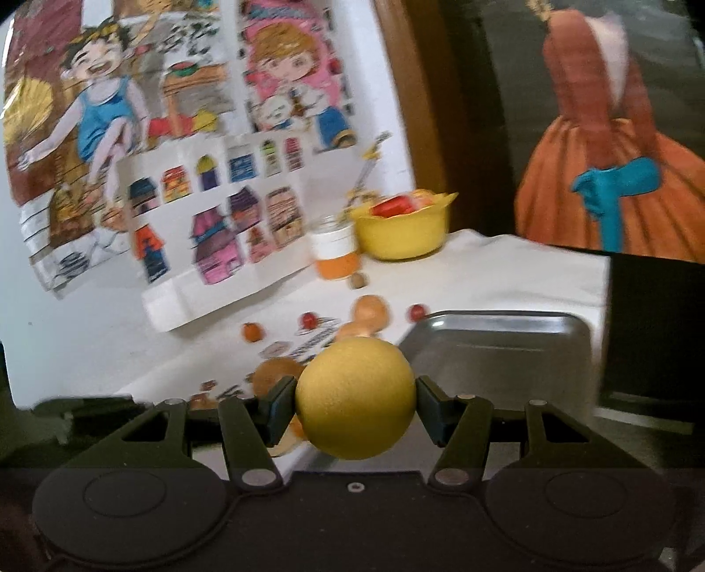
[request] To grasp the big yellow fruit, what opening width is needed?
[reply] 0.045 meters.
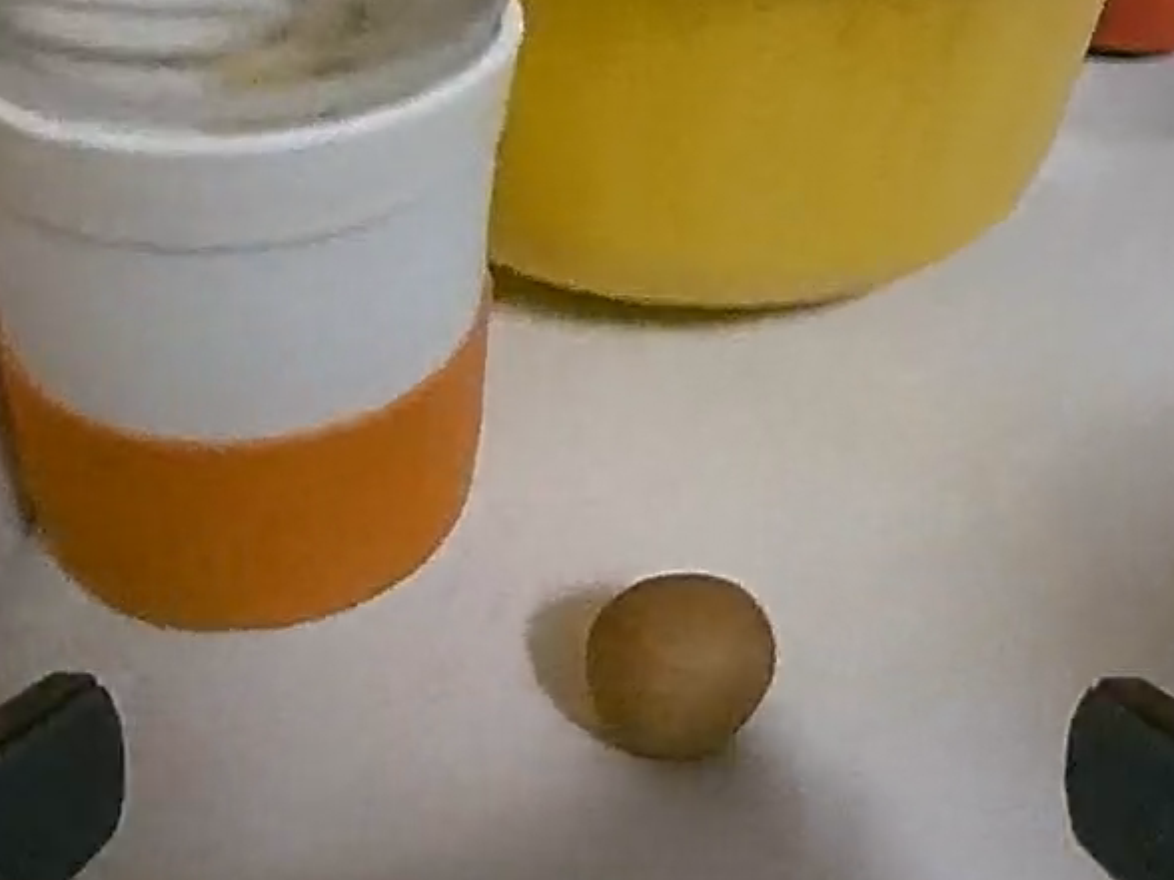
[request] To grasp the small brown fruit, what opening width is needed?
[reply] 0.028 meters.
